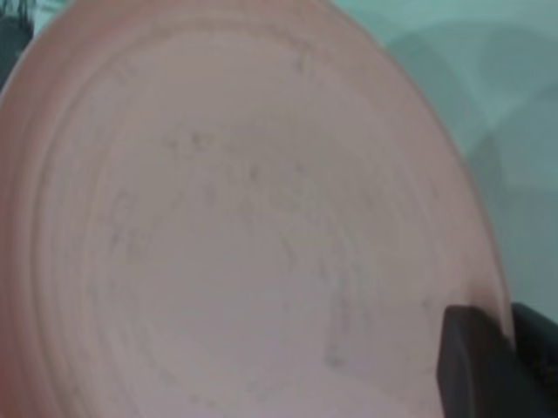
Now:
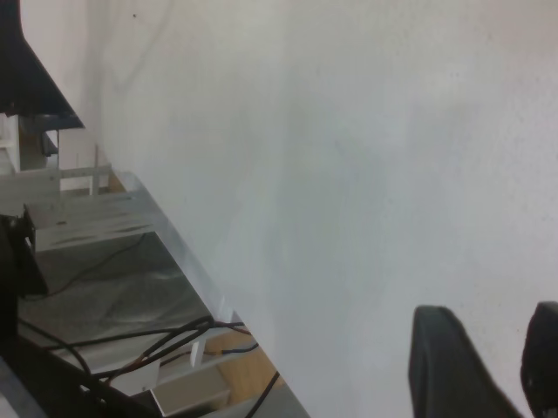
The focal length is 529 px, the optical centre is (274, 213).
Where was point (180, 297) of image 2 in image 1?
out of view
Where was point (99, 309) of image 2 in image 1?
out of view
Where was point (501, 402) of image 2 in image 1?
on the gripper
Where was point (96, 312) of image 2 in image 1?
out of view
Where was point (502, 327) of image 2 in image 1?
out of view
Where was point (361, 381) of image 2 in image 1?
out of view
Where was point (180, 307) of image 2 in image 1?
out of view
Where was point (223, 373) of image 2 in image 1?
out of view
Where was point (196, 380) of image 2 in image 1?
out of view
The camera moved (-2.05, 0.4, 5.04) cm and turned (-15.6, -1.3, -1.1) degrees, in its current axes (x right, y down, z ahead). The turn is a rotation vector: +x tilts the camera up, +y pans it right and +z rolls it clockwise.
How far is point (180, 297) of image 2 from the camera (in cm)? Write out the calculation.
Match in image 1: out of view, so can't triangulate
Depth ≈ 130.1 cm
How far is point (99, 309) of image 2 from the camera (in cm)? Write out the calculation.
Match in image 1: out of view, so can't triangulate
Depth ≈ 119.3 cm
